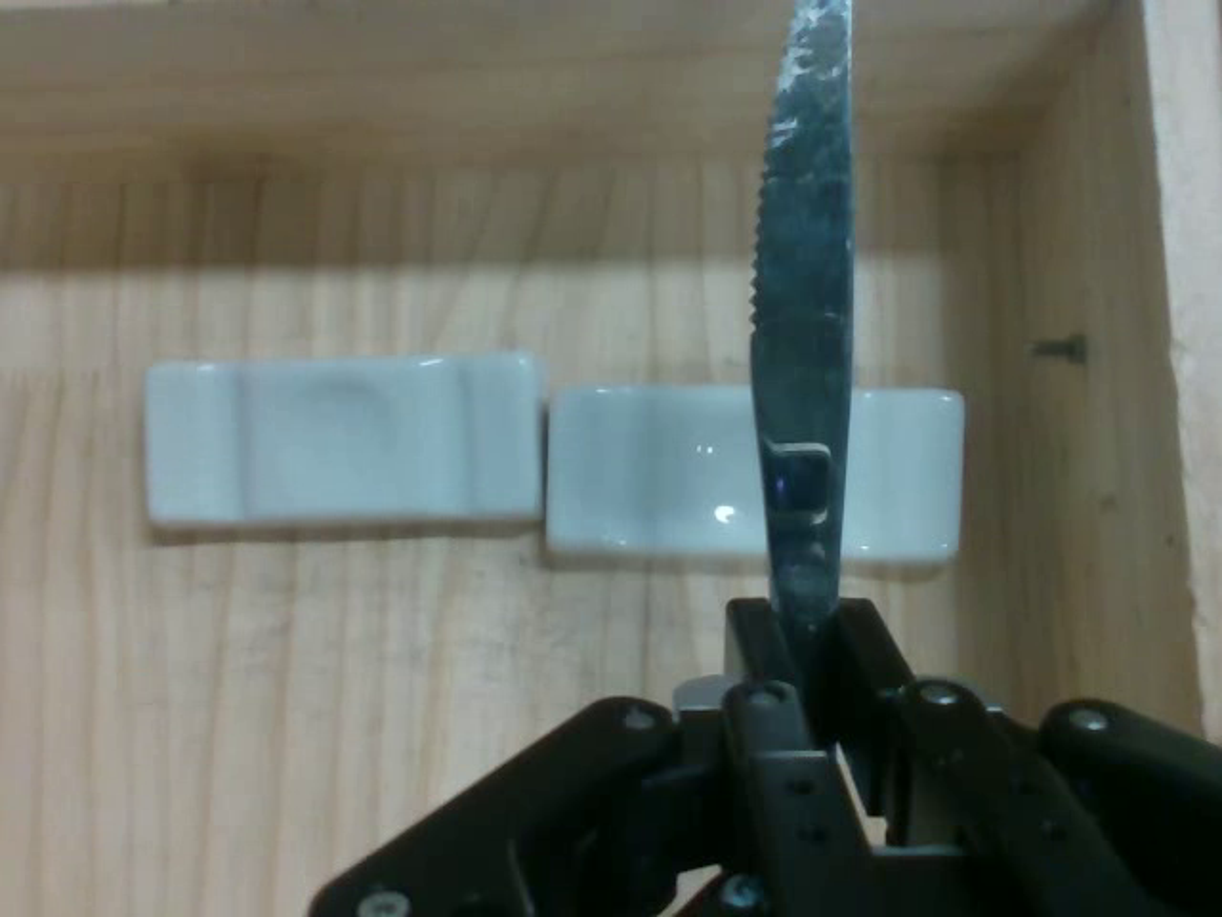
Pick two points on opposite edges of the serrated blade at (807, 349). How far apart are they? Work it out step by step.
Real span ≈ 1.5 cm
Edge pixels: (751, 349), (852, 350)
Span in the image = √((852 − 751)² + (350 − 349)²) = 101 px
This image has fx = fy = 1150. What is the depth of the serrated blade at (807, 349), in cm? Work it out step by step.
Distance = focal length × real span ÷ span in the image = 1150 × 1.5 ÷ 101 = 17.1 cm
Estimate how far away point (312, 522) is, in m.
0.315
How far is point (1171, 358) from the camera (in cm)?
22.4
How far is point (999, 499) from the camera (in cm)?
31.4
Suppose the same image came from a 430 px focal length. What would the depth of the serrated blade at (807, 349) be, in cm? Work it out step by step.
Distance = focal length × real span ÷ span in the image = 430 × 1.5 ÷ 101 = 6.4 cm
